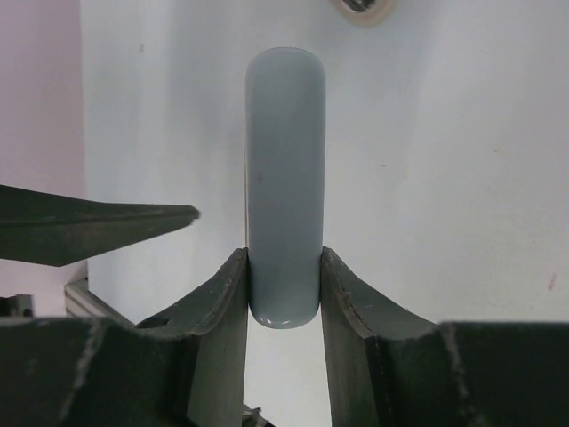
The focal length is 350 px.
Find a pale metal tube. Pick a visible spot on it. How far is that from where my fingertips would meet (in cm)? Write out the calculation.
Where the fingertips would meet: at (285, 255), depth: about 14.9 cm
Pale metal tube: at (285, 80), depth: about 12.1 cm
Ahead = object depth - fingertip depth = 12.1 - 14.9 = -2.8 cm
Right of the fingertips: about 0.0 cm
Down from the fingertips: about -6.4 cm
Total distance = sqrt(ahead^2 + right^2 + down^2) = sqrt((-2.8)^2 + 0.0^2 + (-6.4)^2) = 7.0 cm
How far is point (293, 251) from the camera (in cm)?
13.1
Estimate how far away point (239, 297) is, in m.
0.109
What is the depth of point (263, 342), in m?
0.327
